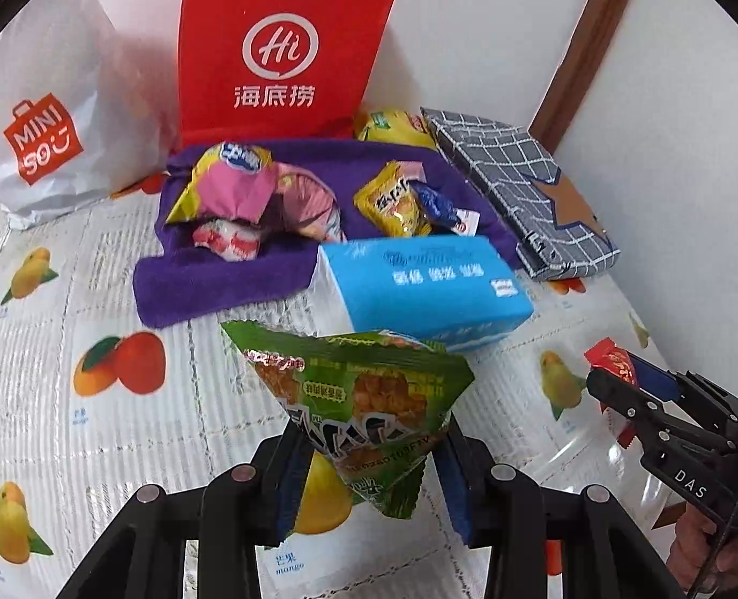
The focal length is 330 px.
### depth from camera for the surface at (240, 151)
approximately 210 mm

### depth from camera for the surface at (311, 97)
approximately 341 mm

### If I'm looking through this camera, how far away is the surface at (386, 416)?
approximately 77 mm

